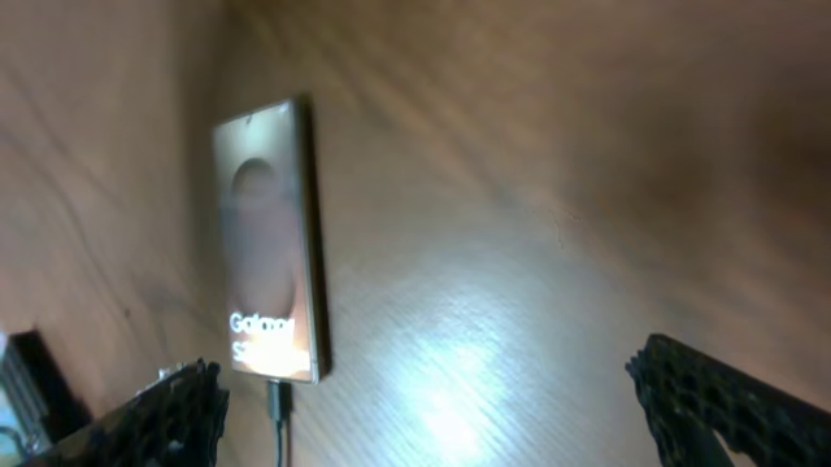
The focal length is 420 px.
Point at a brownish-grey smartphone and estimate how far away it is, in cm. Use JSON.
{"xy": [261, 142], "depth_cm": 24.8}
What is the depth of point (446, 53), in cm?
20.2
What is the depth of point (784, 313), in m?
0.144
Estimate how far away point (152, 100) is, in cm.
31.9
